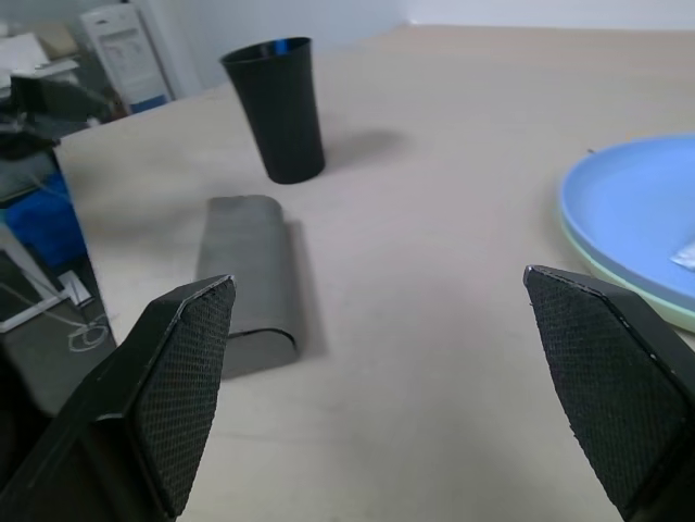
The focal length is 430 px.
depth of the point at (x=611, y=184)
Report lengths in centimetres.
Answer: 28
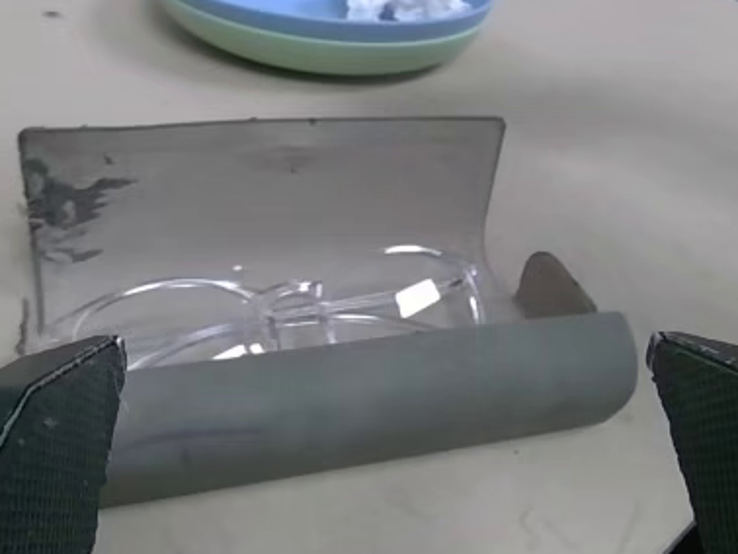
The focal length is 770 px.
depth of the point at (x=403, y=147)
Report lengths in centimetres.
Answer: 25
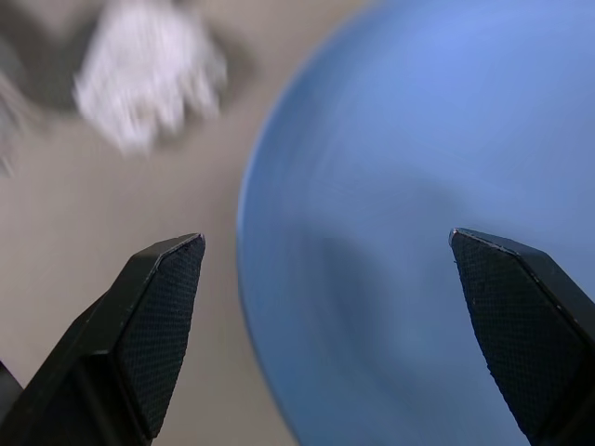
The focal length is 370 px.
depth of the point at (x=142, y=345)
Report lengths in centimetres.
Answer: 6
